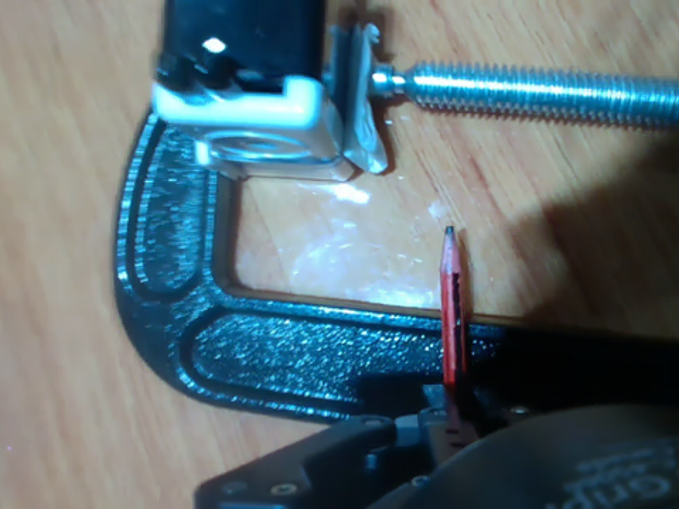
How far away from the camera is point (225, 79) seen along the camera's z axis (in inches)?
6.25

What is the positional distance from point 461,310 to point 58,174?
0.171 m

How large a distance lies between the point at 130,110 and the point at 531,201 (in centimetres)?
16.2

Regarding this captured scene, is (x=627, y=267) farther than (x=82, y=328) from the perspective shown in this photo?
No

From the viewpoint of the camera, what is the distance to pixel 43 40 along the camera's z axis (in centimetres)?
26.6

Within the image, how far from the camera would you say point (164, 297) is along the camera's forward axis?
0.792 ft

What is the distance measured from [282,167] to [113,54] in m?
0.095

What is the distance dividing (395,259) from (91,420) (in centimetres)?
13.9

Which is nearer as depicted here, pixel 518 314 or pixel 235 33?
pixel 235 33

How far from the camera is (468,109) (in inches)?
9.43

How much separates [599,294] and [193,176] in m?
0.155

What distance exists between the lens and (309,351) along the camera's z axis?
0.235 metres

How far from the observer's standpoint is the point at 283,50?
16.4cm

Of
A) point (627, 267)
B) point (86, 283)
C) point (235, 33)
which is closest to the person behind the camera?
point (235, 33)

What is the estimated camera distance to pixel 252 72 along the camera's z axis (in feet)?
0.536

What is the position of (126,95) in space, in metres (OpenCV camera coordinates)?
(-0.086, -0.064, 0.260)

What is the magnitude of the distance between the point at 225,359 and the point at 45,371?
8.2cm

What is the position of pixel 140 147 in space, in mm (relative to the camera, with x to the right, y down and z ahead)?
(-74, -40, 239)

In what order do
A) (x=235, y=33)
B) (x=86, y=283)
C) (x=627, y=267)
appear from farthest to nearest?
(x=86, y=283) → (x=627, y=267) → (x=235, y=33)

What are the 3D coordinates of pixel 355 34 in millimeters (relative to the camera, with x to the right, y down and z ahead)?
(5, -72, 210)

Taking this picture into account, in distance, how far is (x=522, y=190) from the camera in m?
0.237

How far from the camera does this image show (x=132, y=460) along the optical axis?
10.15 inches

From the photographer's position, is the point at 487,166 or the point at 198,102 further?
the point at 487,166
